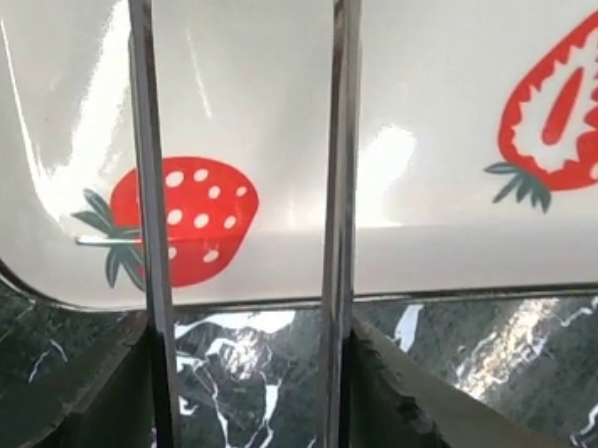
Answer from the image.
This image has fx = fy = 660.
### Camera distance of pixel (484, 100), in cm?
21.9cm from the camera.

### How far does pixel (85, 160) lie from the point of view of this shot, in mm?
Pixel (85, 160) sits about 219mm away.

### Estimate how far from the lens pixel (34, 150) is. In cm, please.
21.6cm or so.

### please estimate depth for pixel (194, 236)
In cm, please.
It's roughly 22.9cm from the lens.

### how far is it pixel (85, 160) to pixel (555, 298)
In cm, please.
Roughly 17.8cm in a straight line.

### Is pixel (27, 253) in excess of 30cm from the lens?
nope

